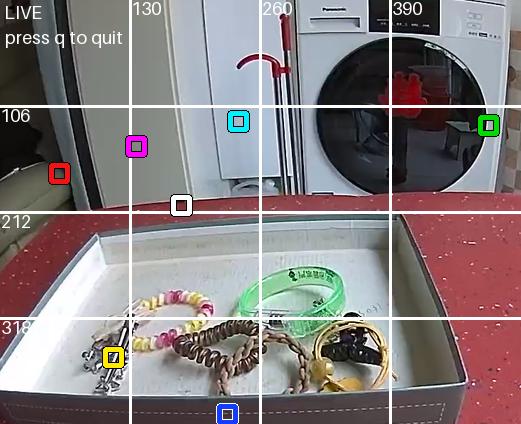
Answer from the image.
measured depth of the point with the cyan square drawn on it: 133.4 centimetres
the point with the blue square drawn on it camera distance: 20.5 centimetres
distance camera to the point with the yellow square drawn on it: 27.3 centimetres
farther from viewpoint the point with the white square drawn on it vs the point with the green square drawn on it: The point with the green square drawn on it
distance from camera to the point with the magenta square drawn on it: 106.9 centimetres
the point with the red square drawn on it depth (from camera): 113.9 centimetres
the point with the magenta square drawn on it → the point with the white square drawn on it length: 58.5 centimetres
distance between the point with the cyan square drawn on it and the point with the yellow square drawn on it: 112.5 centimetres
